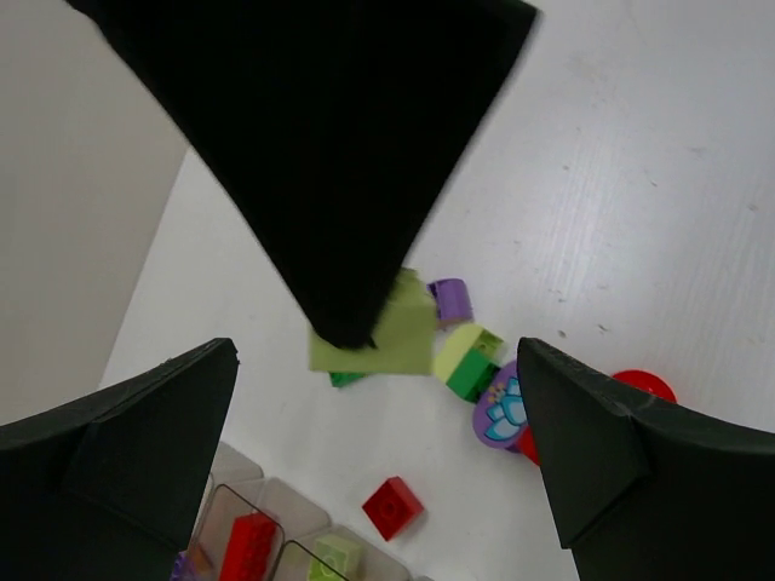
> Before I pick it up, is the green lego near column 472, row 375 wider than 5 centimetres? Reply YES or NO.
NO
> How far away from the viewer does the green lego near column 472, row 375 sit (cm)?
The green lego near column 472, row 375 sits about 31.6 centimetres away.
